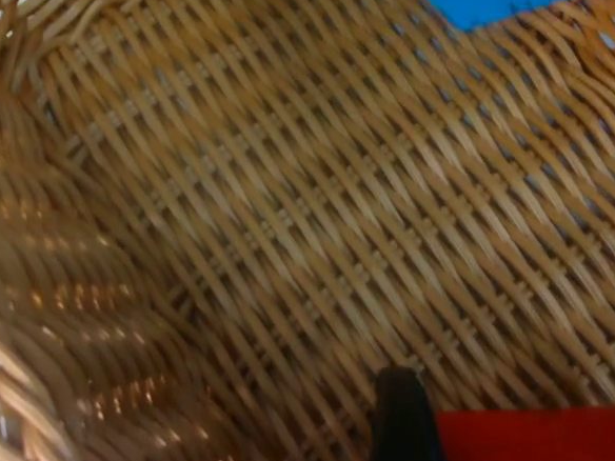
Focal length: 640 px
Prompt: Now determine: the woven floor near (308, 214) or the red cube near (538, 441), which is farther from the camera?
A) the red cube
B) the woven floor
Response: B

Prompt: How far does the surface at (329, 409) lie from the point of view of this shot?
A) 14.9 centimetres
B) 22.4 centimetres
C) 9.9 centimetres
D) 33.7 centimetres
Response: A

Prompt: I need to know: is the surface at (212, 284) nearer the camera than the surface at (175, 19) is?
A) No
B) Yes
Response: B

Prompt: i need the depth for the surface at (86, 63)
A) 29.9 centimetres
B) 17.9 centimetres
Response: B

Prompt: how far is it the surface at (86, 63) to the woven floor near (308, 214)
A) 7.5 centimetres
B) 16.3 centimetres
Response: A

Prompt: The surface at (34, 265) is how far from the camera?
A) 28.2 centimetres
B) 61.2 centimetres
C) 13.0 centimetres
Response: C

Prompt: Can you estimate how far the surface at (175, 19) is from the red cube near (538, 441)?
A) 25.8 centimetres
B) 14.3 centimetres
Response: B

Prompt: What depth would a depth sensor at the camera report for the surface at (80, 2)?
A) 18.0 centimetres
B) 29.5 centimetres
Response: A

